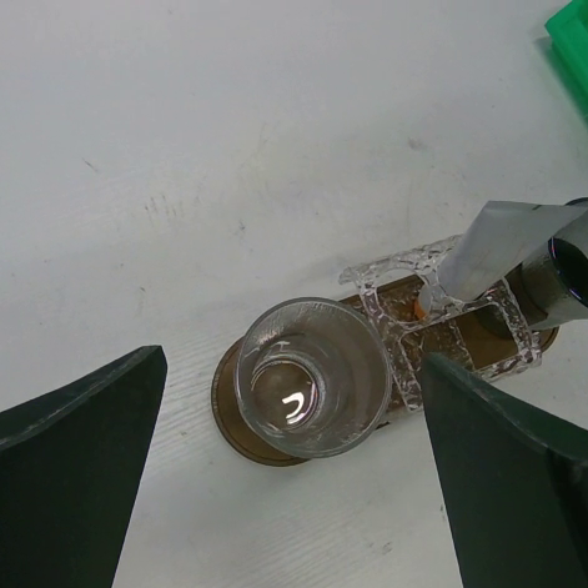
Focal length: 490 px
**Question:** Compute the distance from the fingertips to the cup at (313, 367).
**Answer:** ~173 mm

